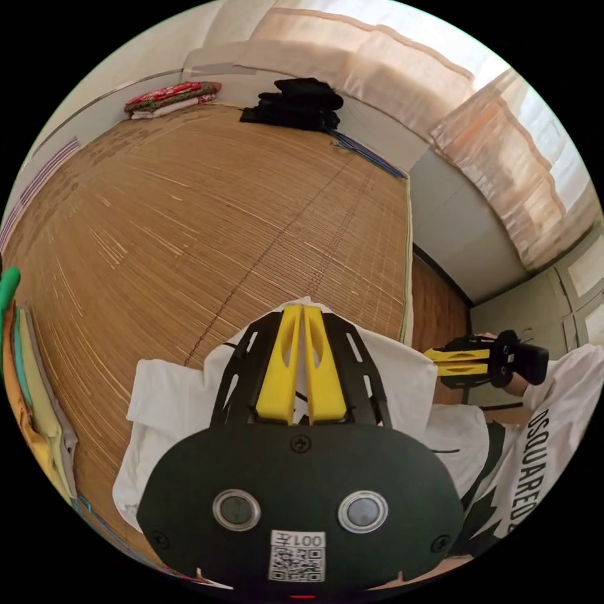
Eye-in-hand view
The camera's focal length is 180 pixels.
[request] Could you estimate how far the spot at pixel x=258, y=233 is from the camera? No need to be exact.
[reply] Somewhere near 28 centimeters.
[request] depth from camera for the spot at pixel x=279, y=430
No need to be exact.
[reply] 5 centimeters, roughly.
[request] Would you say the spot at pixel x=290, y=216 lies more than 20 centimeters from where the camera is? Yes or no?
[reply] yes
[request] Let me know the depth of the spot at pixel x=184, y=405. No need to be exact.
[reply] 14 centimeters or so.
[request] depth of the spot at pixel x=309, y=248
No need to be exact.
[reply] It's roughly 30 centimeters from the lens.
[request] What is the distance between the camera and the spot at pixel x=375, y=323? No need to be exact.
[reply] 28 centimeters or so.
